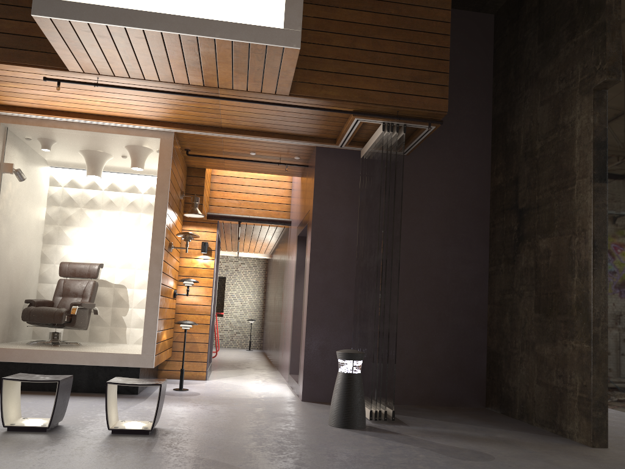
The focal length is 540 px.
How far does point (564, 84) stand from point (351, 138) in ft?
7.31

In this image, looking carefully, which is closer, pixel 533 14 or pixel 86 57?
pixel 86 57

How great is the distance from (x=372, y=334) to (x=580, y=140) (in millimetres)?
2691

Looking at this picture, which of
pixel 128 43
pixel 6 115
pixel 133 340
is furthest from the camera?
pixel 133 340

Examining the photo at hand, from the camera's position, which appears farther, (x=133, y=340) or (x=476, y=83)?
(x=133, y=340)

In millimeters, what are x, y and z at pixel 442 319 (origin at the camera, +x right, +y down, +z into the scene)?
(1589, 705, 6624)

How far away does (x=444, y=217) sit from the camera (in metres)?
6.75

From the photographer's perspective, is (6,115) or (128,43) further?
(6,115)

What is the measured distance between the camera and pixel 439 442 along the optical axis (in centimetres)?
450

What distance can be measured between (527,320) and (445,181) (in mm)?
2025

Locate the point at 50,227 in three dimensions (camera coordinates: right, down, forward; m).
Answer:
(-3.66, -0.48, 7.54)

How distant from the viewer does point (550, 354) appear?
209 inches

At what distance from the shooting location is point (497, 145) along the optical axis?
22.2 feet

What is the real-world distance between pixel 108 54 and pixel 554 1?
453 centimetres

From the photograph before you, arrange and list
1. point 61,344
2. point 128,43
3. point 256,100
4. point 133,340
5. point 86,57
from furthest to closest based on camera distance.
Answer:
point 133,340 → point 61,344 → point 256,100 → point 86,57 → point 128,43

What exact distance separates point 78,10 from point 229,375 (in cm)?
577

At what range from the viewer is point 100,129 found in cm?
612

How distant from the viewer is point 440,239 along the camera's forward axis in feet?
22.0

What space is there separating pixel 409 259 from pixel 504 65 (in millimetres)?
2707

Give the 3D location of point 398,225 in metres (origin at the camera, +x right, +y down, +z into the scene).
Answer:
(0.88, -0.36, 5.48)

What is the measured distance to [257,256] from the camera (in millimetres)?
14161

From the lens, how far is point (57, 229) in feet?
24.8

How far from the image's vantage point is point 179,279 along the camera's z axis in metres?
7.77
